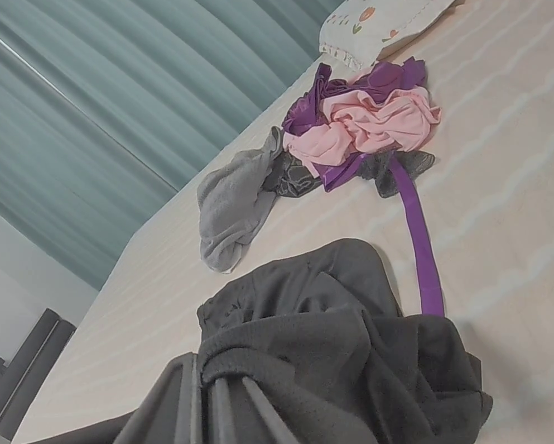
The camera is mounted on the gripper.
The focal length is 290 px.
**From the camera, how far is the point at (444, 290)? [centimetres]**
23.7

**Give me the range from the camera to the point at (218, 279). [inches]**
20.8

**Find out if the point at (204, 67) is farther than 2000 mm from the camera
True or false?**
false

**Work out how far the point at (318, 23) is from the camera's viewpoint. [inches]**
53.1

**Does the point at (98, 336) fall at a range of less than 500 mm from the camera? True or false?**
false

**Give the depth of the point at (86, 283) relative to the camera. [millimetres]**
2530

